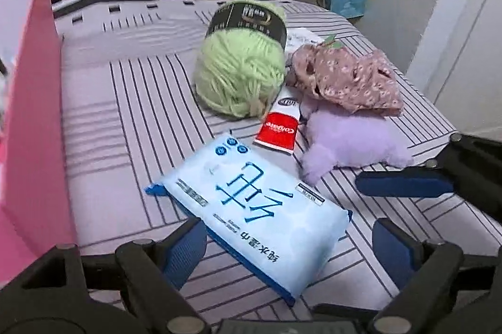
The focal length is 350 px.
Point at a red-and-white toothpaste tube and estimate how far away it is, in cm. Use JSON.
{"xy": [280, 127], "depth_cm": 30.1}
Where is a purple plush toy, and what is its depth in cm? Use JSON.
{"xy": [349, 146], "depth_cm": 27.1}
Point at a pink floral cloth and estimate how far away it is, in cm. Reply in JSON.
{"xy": [349, 77], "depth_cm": 26.8}
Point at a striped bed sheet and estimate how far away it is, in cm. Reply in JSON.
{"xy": [117, 96], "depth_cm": 29.4}
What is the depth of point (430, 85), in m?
0.82
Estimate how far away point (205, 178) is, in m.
0.23
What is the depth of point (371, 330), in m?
0.06
